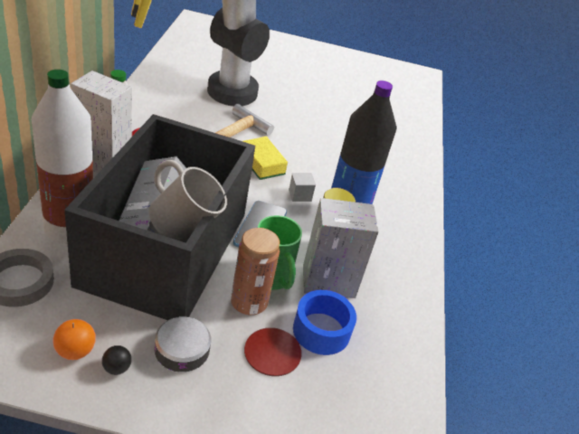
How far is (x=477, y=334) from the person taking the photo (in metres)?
2.153

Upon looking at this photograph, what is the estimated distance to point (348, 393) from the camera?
3.235ft

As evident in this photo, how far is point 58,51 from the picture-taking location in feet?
5.458

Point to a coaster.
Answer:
(272, 352)

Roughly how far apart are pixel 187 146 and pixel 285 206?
0.243 m

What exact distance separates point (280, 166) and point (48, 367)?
2.055 ft

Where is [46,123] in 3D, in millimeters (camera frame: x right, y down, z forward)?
(-368, -142, 969)

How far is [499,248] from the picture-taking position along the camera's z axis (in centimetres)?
251.6

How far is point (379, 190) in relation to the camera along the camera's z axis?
139.4 cm

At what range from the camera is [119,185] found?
1087 mm

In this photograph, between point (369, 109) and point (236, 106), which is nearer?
point (369, 109)

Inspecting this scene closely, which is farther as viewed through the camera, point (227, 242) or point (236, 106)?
point (236, 106)

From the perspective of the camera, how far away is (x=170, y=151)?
1.194 m

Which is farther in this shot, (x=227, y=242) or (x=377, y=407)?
(x=227, y=242)

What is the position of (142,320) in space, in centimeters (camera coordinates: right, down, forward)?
(-23.6, 16.6, 102.6)

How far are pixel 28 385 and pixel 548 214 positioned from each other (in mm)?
2371

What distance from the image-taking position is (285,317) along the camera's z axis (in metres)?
1.079

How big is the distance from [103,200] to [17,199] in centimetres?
72.0
